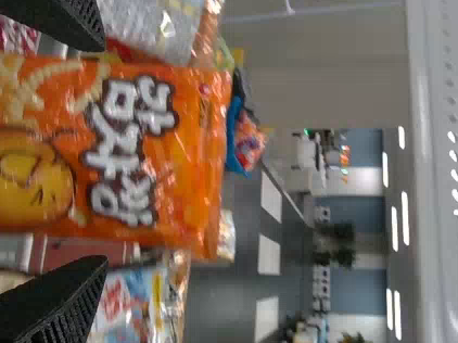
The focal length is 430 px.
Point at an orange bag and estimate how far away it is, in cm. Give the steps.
Pixel: (43, 145)
Edge pixels: (62, 236), (78, 61)
Span in pixels = √((78 − 62)² + (236 − 61)²) = 176 px
Real span ≈ 13.2 cm
Depth = focal length × real span ÷ span in pixels = 430 × 13.2 ÷ 176 = 32.2 cm
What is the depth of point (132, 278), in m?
0.297
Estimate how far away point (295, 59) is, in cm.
172.4
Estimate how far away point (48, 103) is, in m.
0.309
